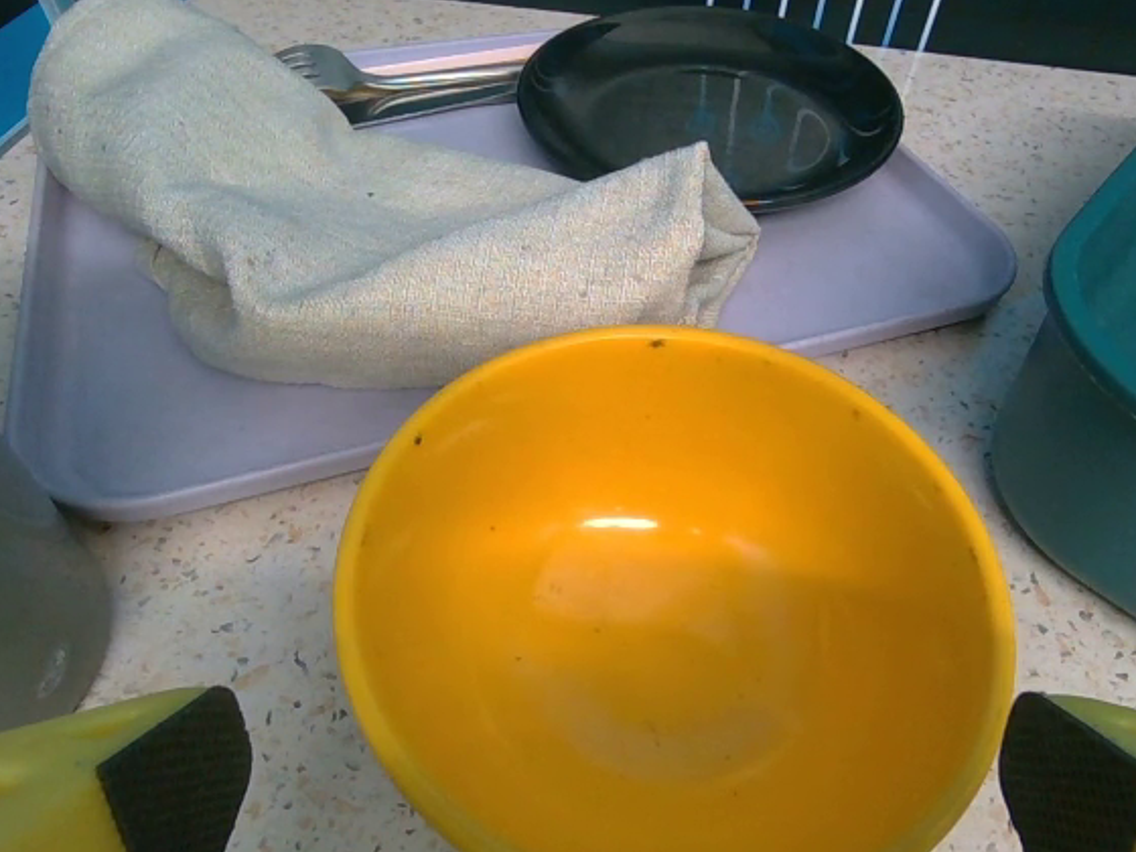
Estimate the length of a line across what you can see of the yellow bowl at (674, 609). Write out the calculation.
Real size ≈ 10.7 cm
Edge pixels: (335, 629), (1013, 629)
Apparent size = 1013 − 335 = 678 px
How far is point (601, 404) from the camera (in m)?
0.171
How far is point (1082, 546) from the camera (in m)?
0.186
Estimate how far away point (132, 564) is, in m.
0.189
